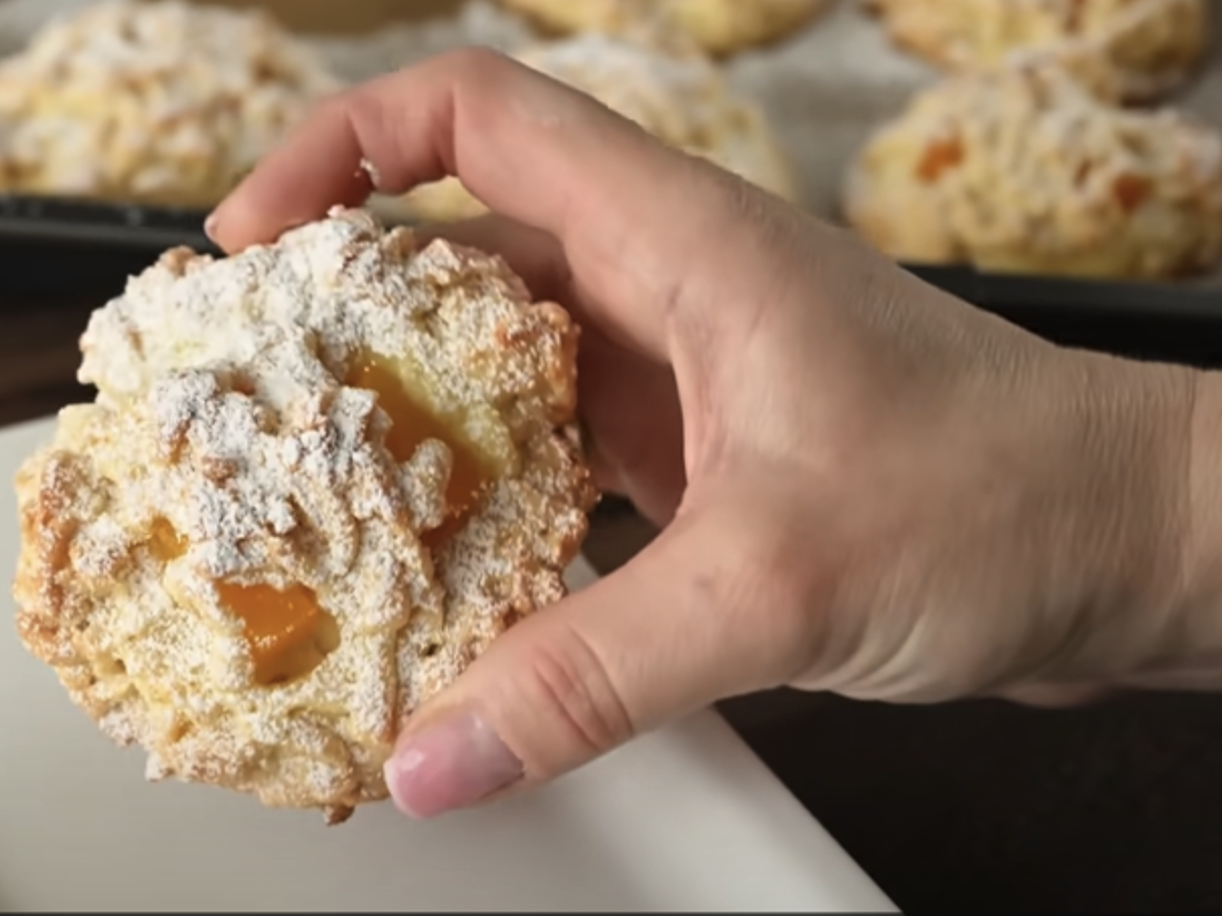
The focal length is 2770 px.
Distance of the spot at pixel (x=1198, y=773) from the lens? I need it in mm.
It's about 404 mm away.
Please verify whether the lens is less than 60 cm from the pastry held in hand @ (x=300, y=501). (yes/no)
yes
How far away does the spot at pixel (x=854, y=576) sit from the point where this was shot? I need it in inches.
The camera is 13.4 in from the spot at pixel (x=854, y=576).
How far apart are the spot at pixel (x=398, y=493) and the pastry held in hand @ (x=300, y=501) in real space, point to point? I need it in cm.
The distance is about 1.3 cm.
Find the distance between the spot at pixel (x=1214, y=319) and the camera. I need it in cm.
It's about 46.6 cm away.
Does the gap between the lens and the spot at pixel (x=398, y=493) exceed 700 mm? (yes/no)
no
